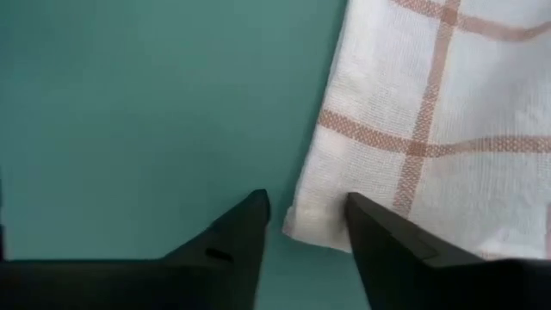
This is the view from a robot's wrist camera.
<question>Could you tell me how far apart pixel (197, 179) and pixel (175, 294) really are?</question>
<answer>~7.3 cm</answer>
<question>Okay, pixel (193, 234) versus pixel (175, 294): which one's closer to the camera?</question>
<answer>pixel (175, 294)</answer>
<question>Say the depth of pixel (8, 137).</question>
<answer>~9.7 cm</answer>
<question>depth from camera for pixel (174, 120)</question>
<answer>~10.3 cm</answer>
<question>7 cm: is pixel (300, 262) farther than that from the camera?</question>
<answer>yes</answer>
